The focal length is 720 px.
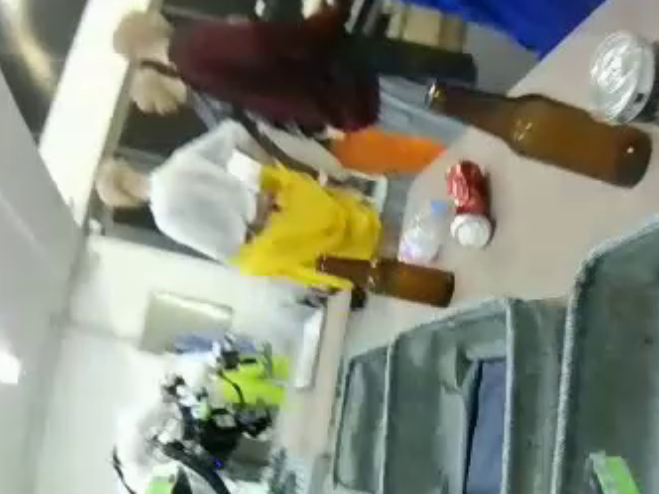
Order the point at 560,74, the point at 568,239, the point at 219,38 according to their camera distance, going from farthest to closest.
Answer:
the point at 219,38, the point at 560,74, the point at 568,239

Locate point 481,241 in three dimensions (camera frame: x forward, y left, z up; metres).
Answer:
(0.887, -0.189, 0.008)

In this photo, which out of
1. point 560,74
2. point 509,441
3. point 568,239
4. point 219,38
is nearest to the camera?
point 509,441

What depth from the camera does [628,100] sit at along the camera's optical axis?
377 millimetres

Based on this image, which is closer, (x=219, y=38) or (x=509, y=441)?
(x=509, y=441)

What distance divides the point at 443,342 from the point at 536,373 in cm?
27.3

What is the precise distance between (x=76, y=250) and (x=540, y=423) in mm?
5369

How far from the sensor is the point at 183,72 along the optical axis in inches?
84.15

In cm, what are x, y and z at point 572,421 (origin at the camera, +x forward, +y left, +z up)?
(44.2, -15.8, -11.3)

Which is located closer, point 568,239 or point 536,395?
point 536,395

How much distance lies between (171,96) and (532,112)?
98.72 inches

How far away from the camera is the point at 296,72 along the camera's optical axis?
7.081 feet

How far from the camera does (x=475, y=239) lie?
2.920 feet

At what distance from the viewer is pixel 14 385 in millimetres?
4436

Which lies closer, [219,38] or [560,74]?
[560,74]

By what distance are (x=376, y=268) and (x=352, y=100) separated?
57.77 inches

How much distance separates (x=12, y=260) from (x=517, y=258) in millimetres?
4102

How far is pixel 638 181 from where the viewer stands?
1.866 feet

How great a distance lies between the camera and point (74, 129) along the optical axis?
5.21 metres

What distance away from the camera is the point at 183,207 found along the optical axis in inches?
105.57

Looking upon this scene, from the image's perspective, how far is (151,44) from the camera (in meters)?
2.27

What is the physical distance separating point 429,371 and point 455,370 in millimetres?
32

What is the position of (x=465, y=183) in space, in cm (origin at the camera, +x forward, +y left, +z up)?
(92.4, -17.6, 8.4)
